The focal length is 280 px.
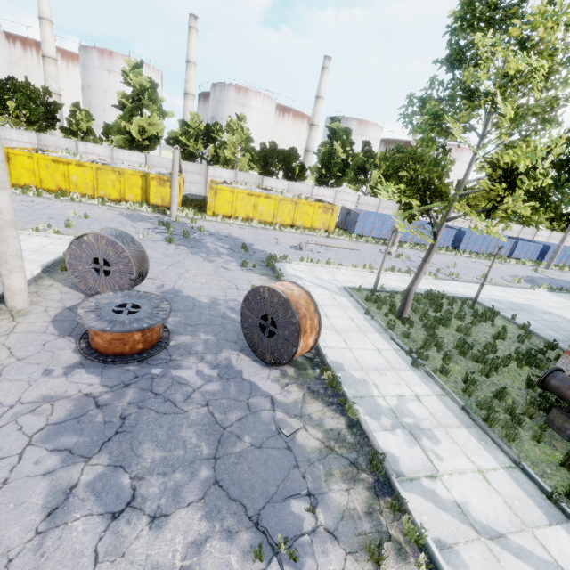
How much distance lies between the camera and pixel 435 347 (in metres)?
10.0

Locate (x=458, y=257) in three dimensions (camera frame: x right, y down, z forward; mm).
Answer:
(16800, -2634, 27641)

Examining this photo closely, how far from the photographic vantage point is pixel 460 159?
6662 cm

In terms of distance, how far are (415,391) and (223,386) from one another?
502cm

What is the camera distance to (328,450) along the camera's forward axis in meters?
5.44

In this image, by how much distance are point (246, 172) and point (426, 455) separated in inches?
1221

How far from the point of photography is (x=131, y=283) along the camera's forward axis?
8.70m

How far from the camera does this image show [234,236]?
19.4 metres

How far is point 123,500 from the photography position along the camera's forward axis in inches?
160

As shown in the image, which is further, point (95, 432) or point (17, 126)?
point (17, 126)

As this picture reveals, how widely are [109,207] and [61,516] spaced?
831 inches

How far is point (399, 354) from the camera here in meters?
9.13

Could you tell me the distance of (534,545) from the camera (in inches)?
179

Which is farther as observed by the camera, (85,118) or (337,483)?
(85,118)

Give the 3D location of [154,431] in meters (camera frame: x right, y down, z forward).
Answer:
(-2.35, 2.64, 5.13)

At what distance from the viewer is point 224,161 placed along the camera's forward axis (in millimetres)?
31062

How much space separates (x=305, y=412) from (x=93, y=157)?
1235 inches

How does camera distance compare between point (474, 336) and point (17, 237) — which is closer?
point (17, 237)

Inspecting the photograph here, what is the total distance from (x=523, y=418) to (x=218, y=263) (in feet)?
40.4

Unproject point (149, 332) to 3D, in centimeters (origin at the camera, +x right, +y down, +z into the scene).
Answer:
(-327, 115, 687)

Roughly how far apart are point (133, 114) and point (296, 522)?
35.7m

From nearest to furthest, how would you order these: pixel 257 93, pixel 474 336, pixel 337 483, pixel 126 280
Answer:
pixel 337 483 → pixel 126 280 → pixel 474 336 → pixel 257 93

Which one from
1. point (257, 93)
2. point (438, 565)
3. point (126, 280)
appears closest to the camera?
point (438, 565)
